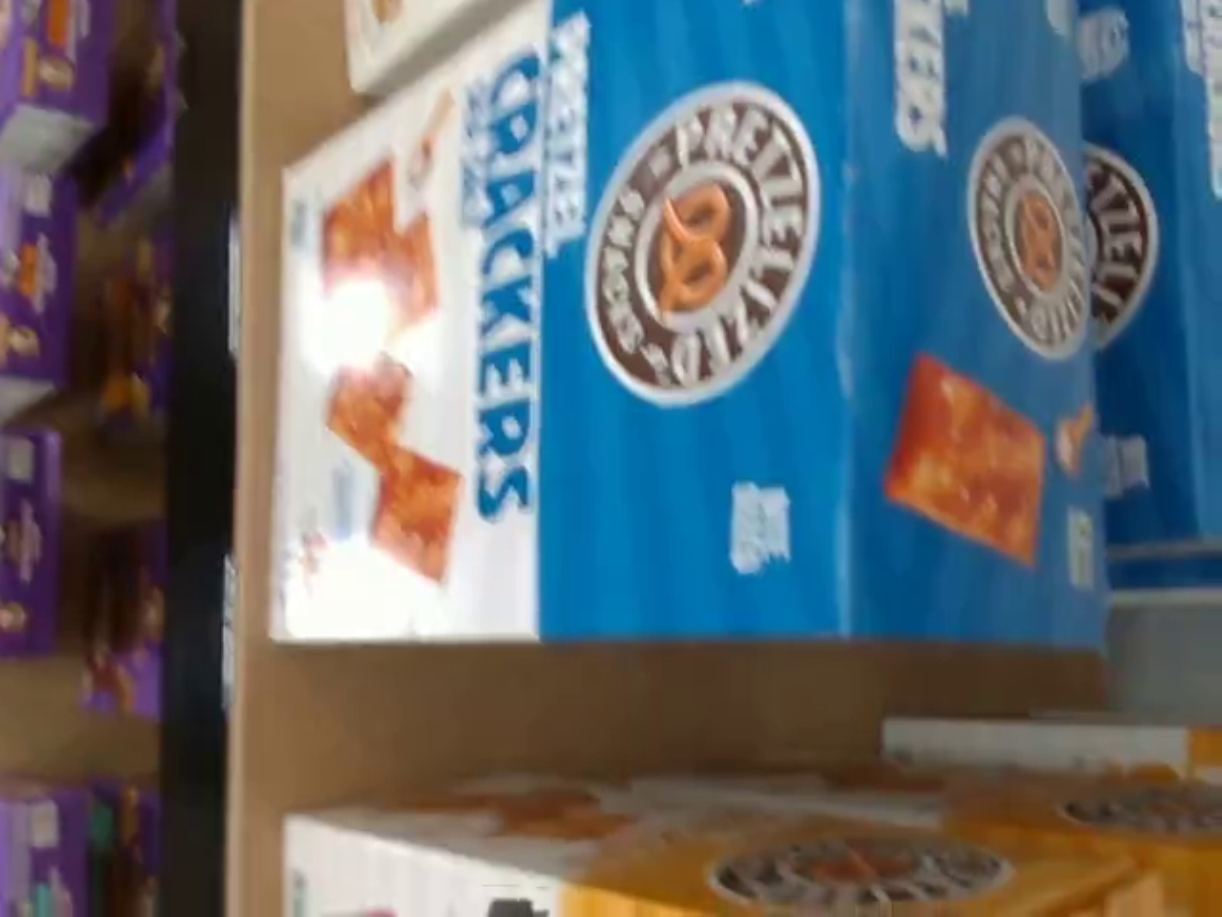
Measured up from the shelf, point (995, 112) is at 0.22 m.
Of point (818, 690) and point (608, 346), point (608, 346) is higher.
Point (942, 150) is 0.22 m above the shelf.
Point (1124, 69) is 0.20 m above the shelf.
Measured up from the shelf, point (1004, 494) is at 0.22 m.
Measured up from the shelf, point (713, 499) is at 0.18 m.
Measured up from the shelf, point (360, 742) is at 0.00 m.
